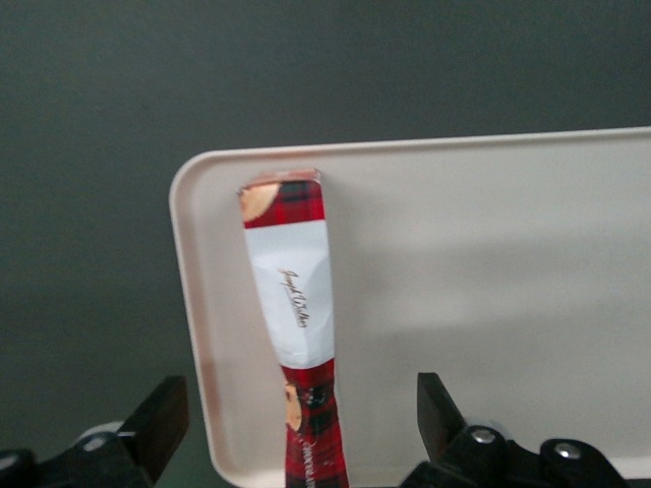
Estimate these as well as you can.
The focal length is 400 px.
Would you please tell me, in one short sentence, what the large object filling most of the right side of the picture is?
It is a cream-coloured tray with rounded corners.

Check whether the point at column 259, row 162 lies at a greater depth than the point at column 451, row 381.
no

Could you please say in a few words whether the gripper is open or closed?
It is open.

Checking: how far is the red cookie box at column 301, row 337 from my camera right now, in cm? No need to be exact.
It's about 20 cm away.

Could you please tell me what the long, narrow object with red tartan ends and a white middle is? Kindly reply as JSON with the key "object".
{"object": "snack packet"}

